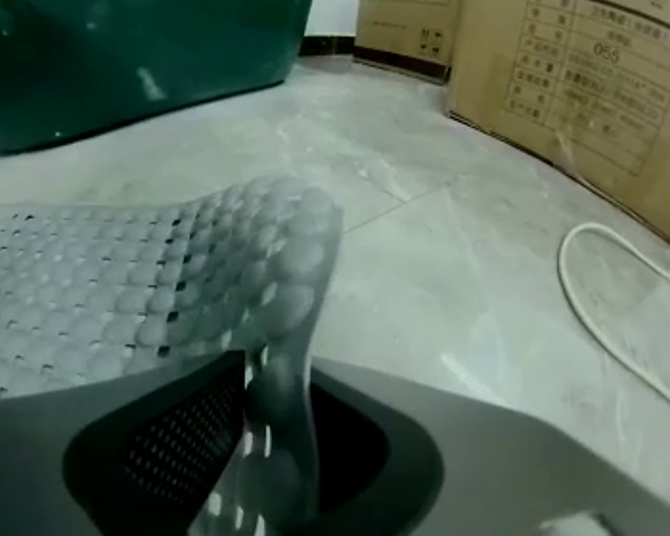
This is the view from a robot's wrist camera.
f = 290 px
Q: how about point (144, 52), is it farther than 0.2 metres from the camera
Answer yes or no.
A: yes
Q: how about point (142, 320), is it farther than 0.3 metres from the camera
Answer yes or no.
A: no
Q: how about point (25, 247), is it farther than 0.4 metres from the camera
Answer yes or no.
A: no
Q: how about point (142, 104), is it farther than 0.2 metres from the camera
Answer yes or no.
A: yes
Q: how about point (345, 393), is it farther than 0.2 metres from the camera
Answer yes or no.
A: no
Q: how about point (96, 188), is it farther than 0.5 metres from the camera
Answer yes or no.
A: no
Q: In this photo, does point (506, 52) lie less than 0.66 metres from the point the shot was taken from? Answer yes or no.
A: yes
